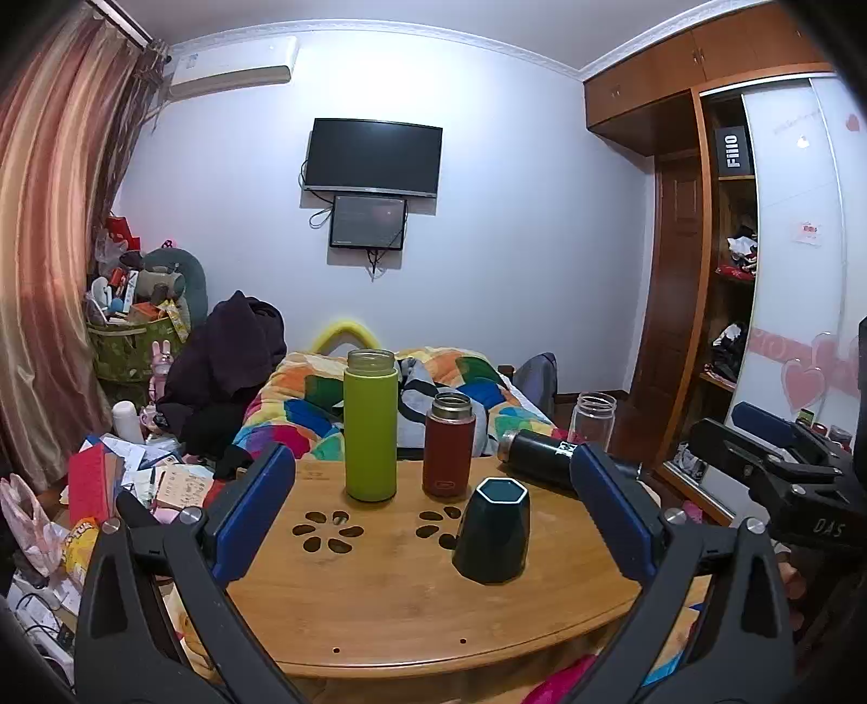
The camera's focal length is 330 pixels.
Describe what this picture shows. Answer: A cluttered bedroom is seen past dark gripper jaws, with several containers on a small wooden table in front of a bed with a colourful cover.
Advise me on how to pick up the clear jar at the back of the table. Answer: Grip it gently around its sides, since it looks like glass and could break if squeezed or dropped.
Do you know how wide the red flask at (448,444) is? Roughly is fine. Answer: 6 cm
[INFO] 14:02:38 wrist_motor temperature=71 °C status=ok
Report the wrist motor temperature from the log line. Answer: The wrist motor temperature is 71 °C.
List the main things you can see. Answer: Bottles, dark cup, glass jar, wooden table, bed, wall screens, curtain, air conditioner
